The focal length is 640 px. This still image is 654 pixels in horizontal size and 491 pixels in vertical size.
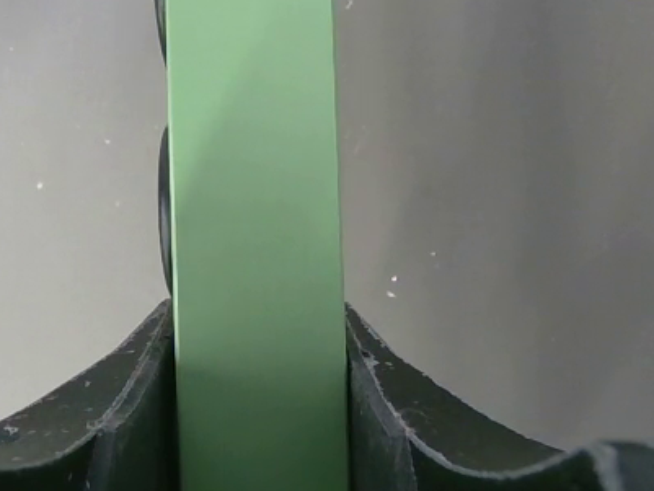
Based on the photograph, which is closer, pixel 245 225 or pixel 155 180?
pixel 245 225

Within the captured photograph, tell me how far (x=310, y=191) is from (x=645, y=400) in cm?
12.6

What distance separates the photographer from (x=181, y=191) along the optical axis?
10.5 centimetres

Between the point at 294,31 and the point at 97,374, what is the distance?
6.5 centimetres

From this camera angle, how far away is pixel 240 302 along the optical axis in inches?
4.14

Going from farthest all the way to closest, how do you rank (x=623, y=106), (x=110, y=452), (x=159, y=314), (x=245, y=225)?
(x=623, y=106) > (x=159, y=314) > (x=245, y=225) > (x=110, y=452)

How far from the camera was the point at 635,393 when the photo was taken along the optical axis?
18.1cm

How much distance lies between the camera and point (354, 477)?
113mm

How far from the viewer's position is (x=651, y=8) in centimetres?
17.4

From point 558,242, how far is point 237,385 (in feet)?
0.386

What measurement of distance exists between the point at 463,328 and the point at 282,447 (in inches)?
4.19

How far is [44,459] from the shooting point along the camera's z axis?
0.059 m

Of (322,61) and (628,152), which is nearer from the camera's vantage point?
(322,61)

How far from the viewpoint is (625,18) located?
0.579ft

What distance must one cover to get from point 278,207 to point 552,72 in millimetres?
115

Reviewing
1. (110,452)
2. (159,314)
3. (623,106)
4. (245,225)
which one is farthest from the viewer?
(623,106)

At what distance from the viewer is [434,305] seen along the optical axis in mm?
204

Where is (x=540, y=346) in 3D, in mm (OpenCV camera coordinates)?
(62, 29, 191)

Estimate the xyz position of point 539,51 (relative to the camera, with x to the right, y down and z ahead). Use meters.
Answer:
(0.060, -0.056, 0.186)

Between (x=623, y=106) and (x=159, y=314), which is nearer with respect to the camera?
(x=159, y=314)

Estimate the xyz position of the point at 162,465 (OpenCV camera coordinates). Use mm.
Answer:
(-29, 38, 110)

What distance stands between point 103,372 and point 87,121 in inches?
7.53

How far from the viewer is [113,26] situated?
255 mm
